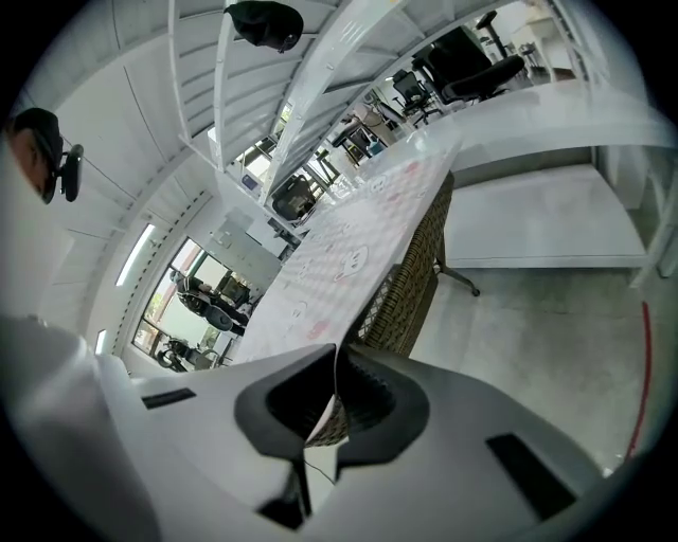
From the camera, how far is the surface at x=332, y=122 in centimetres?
60.5
